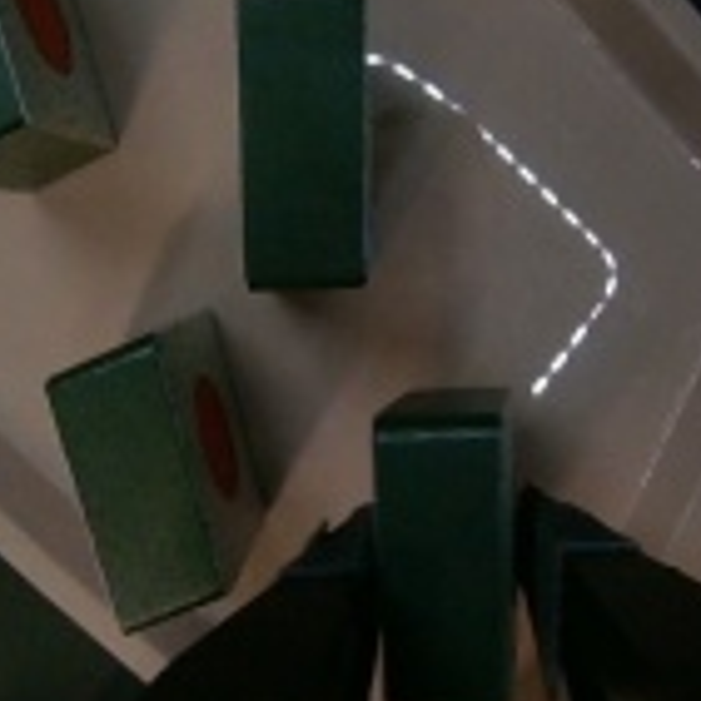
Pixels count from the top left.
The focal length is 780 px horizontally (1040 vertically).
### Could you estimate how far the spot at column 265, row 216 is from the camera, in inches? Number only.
5.0

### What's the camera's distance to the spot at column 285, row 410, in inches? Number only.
6.7

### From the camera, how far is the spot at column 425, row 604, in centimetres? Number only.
11.7

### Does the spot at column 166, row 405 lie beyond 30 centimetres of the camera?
no

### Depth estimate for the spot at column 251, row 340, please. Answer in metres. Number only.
0.169

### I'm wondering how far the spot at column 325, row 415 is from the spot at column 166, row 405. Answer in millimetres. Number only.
43

